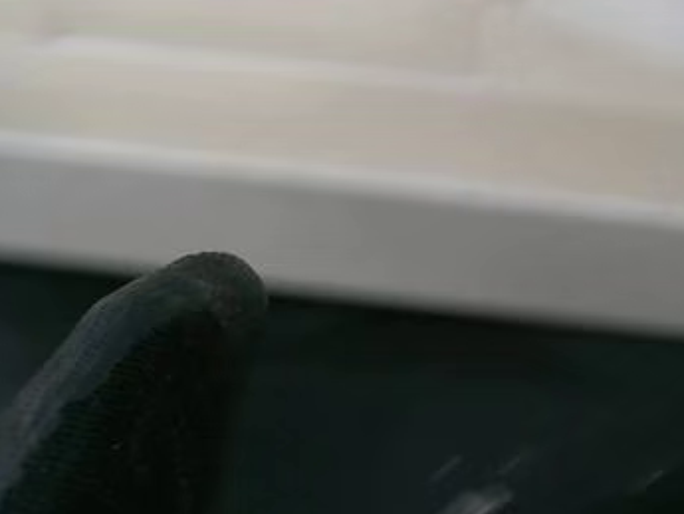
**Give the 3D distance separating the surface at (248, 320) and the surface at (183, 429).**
19 millimetres or so.

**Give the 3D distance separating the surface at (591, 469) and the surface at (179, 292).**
121 millimetres or so.

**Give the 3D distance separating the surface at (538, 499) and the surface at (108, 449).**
123 millimetres or so.

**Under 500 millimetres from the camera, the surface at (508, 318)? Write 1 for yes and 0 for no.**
1

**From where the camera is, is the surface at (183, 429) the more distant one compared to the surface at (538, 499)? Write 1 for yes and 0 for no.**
0

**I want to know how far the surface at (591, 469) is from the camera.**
The camera is 174 millimetres from the surface at (591, 469).

